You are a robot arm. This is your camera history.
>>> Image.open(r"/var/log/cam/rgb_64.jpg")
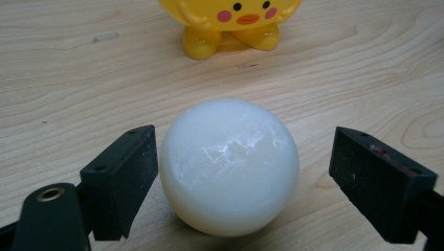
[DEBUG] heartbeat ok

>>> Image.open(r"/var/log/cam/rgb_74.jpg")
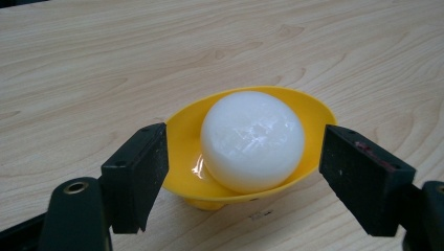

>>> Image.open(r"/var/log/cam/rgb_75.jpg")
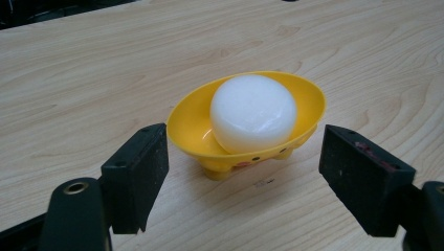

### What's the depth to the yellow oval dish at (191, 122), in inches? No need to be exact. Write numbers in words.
Seven inches

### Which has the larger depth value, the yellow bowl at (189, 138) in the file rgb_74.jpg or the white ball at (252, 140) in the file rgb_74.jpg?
The yellow bowl

